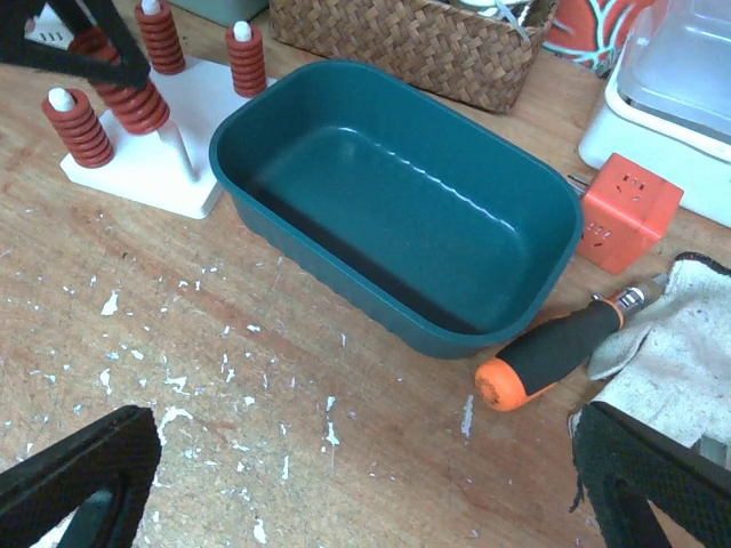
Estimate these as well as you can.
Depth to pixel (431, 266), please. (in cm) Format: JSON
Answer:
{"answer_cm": 34.0}
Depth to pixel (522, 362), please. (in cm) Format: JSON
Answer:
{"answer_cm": 27.3}
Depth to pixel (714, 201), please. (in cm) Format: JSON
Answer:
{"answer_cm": 37.4}
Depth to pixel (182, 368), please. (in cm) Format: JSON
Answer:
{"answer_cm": 28.9}
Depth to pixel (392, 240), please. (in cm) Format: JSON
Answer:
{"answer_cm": 34.9}
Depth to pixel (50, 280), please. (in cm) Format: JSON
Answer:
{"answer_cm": 31.1}
